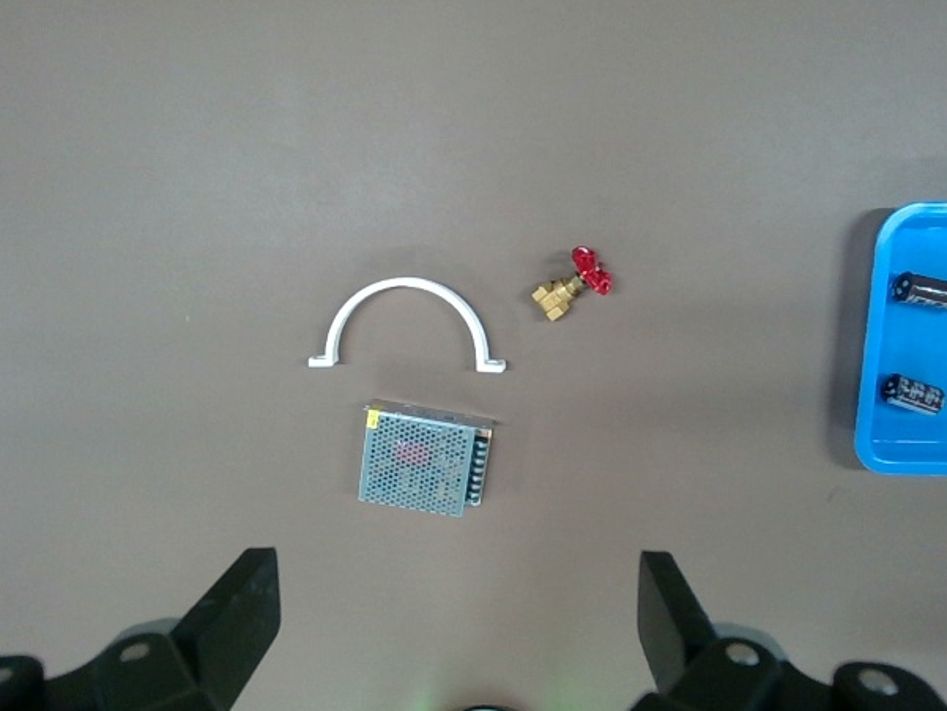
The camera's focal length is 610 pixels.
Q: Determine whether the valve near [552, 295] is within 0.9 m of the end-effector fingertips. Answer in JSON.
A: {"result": true}
